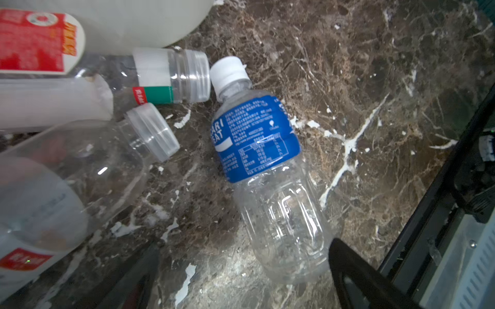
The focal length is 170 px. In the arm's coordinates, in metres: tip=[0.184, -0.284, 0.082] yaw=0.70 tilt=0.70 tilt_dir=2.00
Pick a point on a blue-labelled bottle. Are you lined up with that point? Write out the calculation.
Blue-labelled bottle: pixel (253, 135)
Where the gripper would land, going straight down: (223, 223)
Error right in the picture ≈ 0.010 m
Error up in the picture ≈ 0.063 m
Picture right, in the arm's axes = (cos(yaw), sin(yaw)) = (cos(0.70), sin(0.70)) = (0.765, 0.644)
Picture up, in the arm's axes = (-sin(yaw), cos(yaw)) = (-0.644, 0.765)
Move = error right × picture right + error up × picture up = 0.010 × (0.765, 0.644) + 0.063 × (-0.644, 0.765) = (-0.033, 0.055) m
New position = tip + move = (0.184, -0.284) + (-0.033, 0.055) = (0.151, -0.229) m
Length of the move = √((-0.033)² + 0.055²) = 0.064 m
Lined up (within 0.02 m)? 0.064 ≥ 0.02, so no
